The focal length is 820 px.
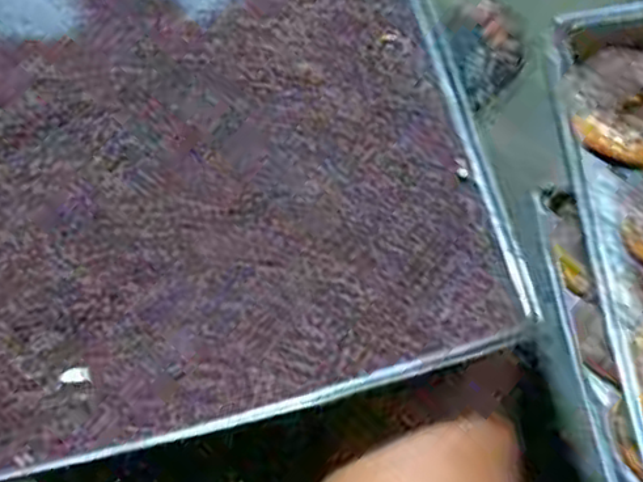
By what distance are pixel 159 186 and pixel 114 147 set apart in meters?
0.047

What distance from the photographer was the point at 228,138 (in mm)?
578

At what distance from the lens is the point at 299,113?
573 millimetres

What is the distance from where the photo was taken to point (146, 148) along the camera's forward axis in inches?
23.01

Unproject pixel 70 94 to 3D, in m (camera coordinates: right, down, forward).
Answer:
(-0.187, -0.110, 0.596)

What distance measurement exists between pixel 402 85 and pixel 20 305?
0.995ft

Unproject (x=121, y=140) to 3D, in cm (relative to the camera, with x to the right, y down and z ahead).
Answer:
(-14.6, -7.4, 58.8)

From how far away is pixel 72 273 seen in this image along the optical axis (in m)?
0.567

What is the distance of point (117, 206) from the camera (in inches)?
22.63

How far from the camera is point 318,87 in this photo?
1.897ft

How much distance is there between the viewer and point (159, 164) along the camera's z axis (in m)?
0.580

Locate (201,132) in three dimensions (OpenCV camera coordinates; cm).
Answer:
(-8.7, -7.9, 58.1)

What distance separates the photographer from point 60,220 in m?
0.578

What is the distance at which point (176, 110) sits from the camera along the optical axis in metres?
0.584
